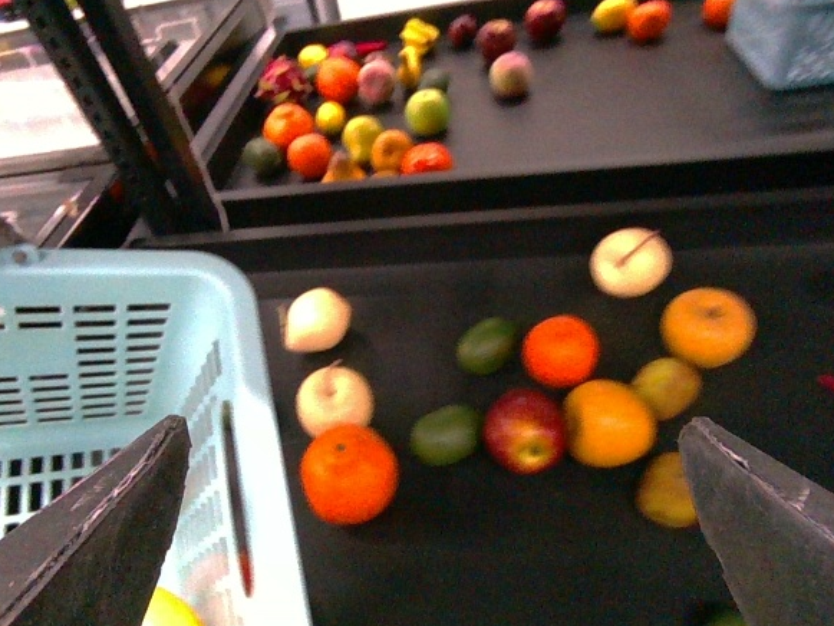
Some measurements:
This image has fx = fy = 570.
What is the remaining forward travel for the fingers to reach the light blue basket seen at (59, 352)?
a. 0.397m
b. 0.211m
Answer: b
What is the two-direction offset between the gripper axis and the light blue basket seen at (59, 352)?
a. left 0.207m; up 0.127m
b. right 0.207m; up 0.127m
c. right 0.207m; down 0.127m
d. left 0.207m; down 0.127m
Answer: d
